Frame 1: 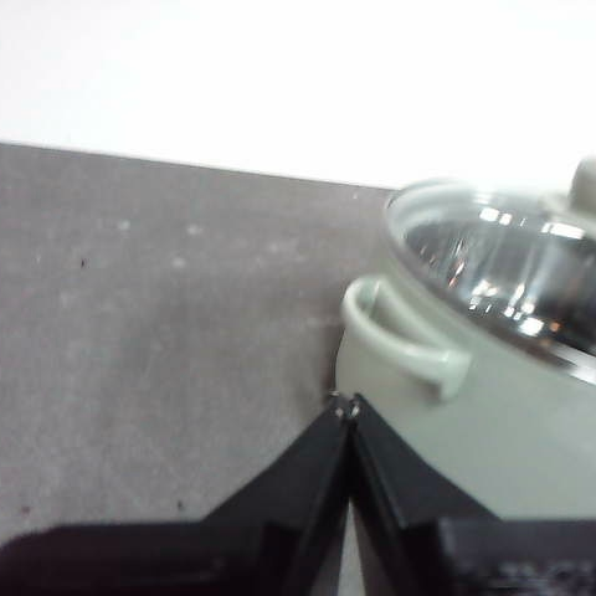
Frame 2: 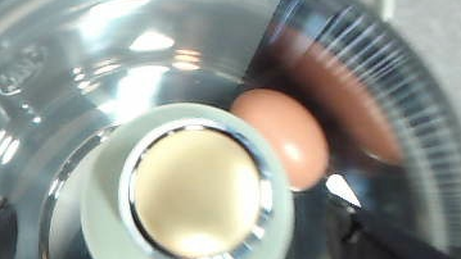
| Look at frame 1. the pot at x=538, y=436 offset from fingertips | right: 8.1cm / down: 6.8cm / forward: 9.0cm |
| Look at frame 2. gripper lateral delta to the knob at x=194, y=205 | right: 0.7cm |
